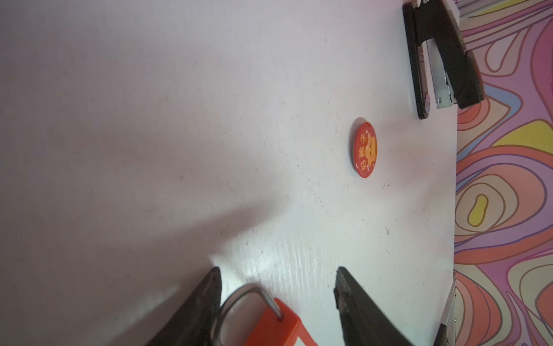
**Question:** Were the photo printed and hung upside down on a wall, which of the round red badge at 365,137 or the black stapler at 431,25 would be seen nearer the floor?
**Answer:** the black stapler

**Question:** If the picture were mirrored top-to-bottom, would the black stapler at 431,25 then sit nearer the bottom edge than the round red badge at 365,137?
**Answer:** yes

